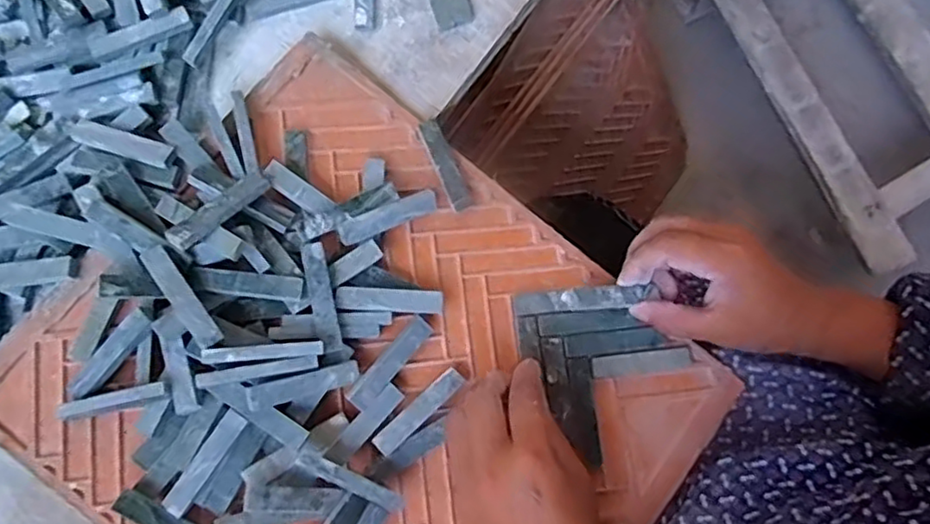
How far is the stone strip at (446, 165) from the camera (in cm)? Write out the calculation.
Edges: (424, 121), (465, 209)
True size ~ 6.1 cm
Size in the image = sqrt((465 - 424)**2 + (209 - 121)**2) = 97 px
Focal length ~ 650 px
Distance = focal length * true size / size in the image = 650 * 6.1 / 97 = 40.9 cm
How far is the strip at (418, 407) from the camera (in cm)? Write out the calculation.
Edges: (377, 449), (459, 373)
True size ~ 6.6 cm
Size in the image = sqrt((459 - 377)**2 + (449 - 373)**2) = 112 px
Distance = focal length * true size / size in the image = 650 * 6.6 / 112 = 38.3 cm
